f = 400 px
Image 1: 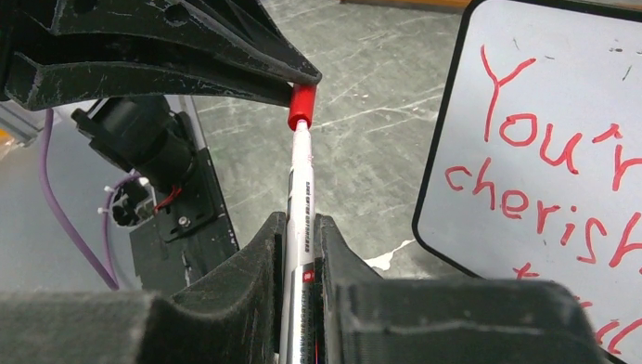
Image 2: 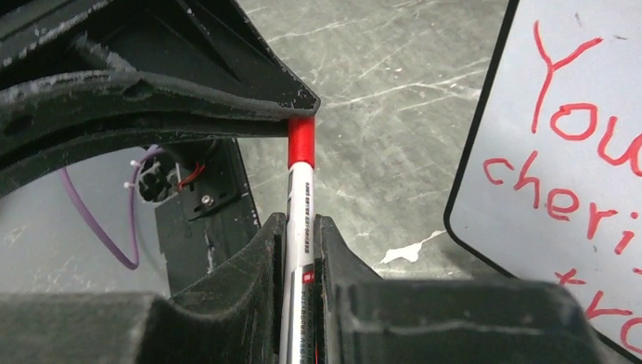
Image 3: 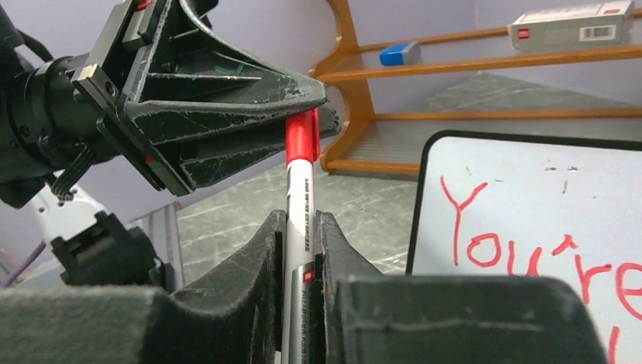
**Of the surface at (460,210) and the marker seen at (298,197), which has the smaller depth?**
the marker seen at (298,197)

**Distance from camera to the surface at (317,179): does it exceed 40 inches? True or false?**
false

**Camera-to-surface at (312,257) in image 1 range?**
5.1 inches

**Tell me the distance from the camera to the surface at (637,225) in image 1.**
9.2 inches

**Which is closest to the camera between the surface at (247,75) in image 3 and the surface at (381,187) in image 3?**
the surface at (247,75) in image 3

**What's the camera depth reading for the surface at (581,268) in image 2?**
10.1 inches

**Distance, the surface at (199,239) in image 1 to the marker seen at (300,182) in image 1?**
13.5 inches

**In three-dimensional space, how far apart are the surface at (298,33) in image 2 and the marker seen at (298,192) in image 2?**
17.8 inches

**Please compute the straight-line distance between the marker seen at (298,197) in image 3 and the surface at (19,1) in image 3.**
24.6 inches

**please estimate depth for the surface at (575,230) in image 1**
10.3 inches

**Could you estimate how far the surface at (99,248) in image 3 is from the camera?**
16.2 inches

